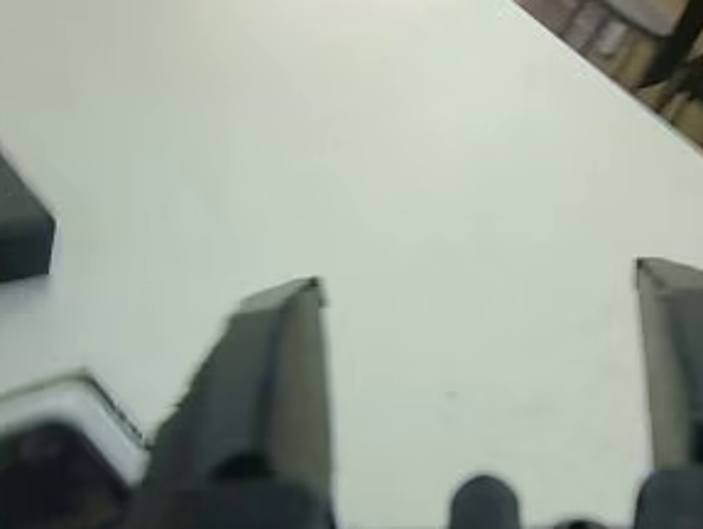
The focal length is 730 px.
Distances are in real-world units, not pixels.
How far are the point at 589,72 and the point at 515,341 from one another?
43.1cm

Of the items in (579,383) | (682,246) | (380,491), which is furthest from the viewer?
(682,246)

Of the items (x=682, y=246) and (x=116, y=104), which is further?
(x=682, y=246)

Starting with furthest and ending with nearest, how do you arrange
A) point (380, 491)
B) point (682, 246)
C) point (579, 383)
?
point (682, 246) → point (579, 383) → point (380, 491)

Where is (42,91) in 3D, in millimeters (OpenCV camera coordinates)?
(-117, -66, 318)

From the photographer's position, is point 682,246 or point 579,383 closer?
point 579,383

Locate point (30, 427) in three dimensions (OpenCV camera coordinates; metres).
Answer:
(-0.071, 0.037, 0.179)

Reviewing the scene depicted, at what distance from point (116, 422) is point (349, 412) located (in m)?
0.079

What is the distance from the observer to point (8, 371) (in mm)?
214

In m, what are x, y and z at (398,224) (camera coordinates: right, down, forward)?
(0.022, -0.019, 0.343)

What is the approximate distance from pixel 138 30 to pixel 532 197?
0.220 m

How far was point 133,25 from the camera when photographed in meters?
0.391

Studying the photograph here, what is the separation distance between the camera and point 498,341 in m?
0.301

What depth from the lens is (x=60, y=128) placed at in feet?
0.999

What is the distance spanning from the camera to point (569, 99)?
57.3 cm

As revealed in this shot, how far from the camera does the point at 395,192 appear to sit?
36.3 cm

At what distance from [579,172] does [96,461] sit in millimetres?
377

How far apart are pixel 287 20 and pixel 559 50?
30.6 cm

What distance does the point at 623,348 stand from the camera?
33.3 centimetres

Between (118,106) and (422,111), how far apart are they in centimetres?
18.3

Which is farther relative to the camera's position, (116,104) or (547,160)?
(547,160)

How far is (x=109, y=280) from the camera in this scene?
25.2cm

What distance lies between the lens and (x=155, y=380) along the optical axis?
0.226 metres
